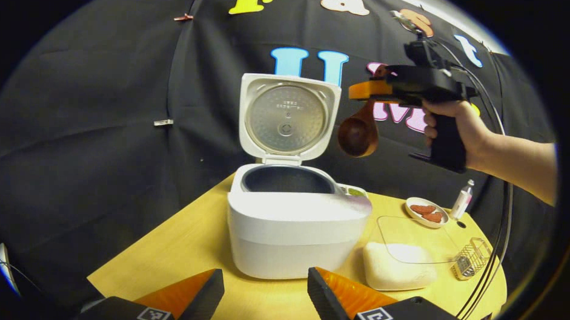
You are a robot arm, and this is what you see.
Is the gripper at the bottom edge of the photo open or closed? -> The gripper at the bottom edge is open.
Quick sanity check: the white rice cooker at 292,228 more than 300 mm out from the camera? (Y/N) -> N
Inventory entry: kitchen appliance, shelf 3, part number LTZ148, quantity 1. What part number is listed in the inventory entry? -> LTZ148
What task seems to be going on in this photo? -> Using a ladle at a rice cooker.
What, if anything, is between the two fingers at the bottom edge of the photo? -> Nothing is gripped there.
